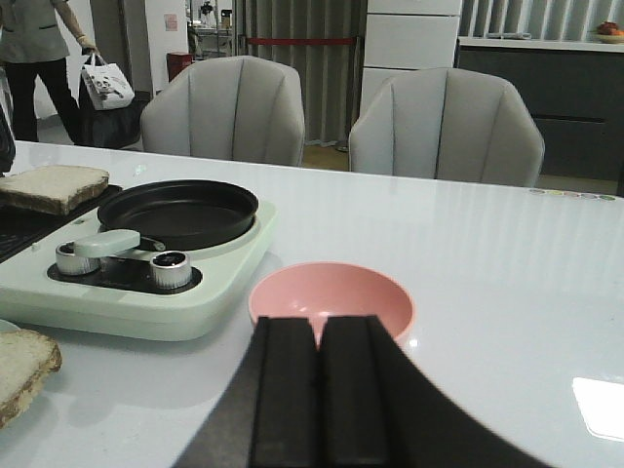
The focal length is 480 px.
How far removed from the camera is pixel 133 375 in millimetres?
382

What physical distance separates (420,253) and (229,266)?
268mm

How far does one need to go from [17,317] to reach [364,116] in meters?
0.99

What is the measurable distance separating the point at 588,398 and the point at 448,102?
104.6 cm

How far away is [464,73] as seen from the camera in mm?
1301

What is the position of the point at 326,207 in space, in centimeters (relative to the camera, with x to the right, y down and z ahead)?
(1.6, -2.5, 73.3)

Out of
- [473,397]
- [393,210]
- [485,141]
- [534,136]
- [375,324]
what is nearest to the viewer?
[375,324]

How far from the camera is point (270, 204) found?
0.58m

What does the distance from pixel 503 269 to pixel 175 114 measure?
3.547ft

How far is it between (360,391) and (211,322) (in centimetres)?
32.2

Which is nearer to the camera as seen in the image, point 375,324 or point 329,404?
point 329,404

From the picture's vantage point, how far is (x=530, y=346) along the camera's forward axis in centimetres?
42.8

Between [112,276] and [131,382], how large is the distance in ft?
0.29

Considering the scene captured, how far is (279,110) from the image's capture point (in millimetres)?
1309

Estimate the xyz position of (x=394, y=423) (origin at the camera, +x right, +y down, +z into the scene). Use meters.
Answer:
(0.013, 0.032, 0.077)

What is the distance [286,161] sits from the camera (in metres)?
1.29

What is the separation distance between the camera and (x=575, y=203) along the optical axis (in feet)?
2.53

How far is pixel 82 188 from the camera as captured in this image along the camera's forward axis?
0.56 meters

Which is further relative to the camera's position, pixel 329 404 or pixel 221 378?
pixel 221 378

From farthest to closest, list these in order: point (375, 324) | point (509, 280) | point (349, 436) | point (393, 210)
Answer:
point (393, 210)
point (509, 280)
point (375, 324)
point (349, 436)

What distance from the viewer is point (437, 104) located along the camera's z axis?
1.30 metres

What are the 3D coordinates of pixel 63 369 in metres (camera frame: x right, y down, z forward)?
(-0.202, 0.117, 0.387)

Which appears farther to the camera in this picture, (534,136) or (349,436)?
(534,136)
